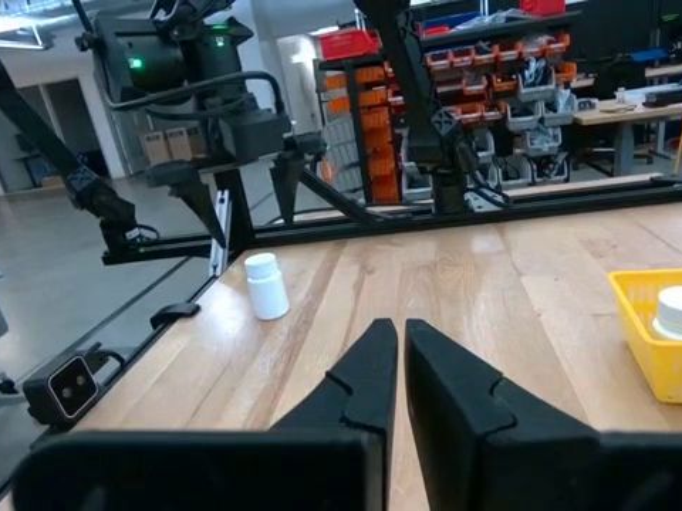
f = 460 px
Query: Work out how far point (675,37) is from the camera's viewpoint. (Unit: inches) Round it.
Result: Looks like 126 inches.
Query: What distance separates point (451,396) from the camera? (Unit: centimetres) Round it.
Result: About 7 centimetres from the camera.
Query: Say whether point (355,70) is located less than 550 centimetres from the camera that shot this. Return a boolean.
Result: true
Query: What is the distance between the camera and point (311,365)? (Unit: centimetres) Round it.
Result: About 44 centimetres.
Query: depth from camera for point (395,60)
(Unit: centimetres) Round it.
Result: I'd say 63 centimetres.
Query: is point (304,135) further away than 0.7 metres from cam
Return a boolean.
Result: false
